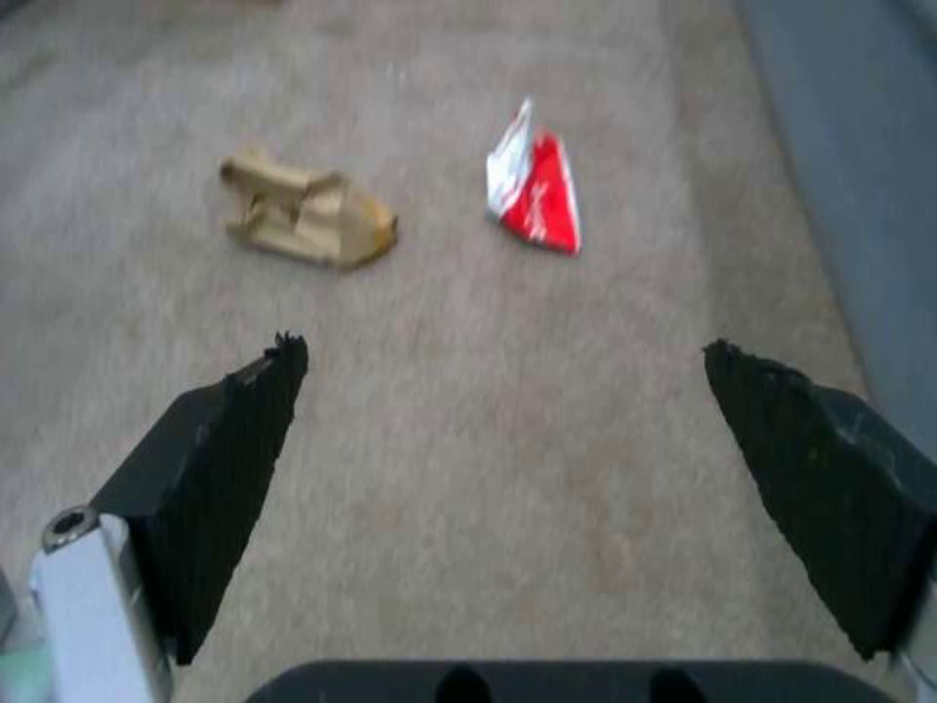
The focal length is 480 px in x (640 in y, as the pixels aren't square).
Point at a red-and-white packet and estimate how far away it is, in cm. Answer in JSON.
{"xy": [532, 193], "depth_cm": 52.7}
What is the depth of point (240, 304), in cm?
47.2
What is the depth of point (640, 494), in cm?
36.5
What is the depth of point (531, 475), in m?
0.373
